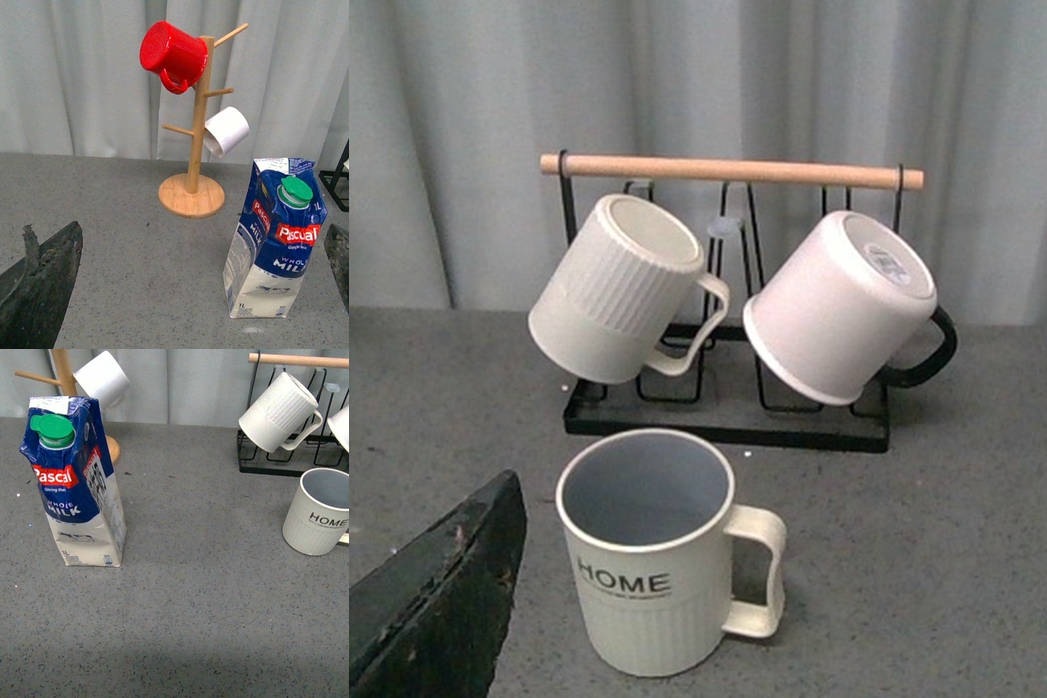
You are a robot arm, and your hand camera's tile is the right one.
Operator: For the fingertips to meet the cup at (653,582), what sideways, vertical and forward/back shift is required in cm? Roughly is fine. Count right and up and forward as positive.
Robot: -6, -21, +17
